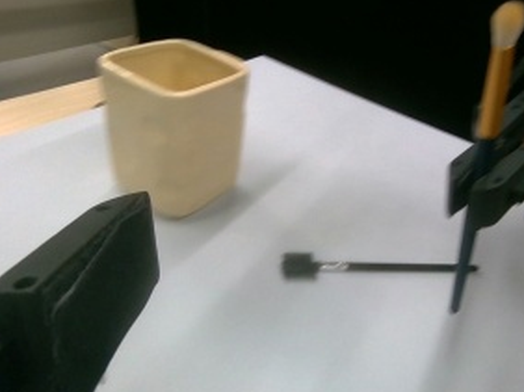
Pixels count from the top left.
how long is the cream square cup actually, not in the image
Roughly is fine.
14 cm
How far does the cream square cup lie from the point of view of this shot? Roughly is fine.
33 cm
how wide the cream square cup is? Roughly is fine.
10 cm
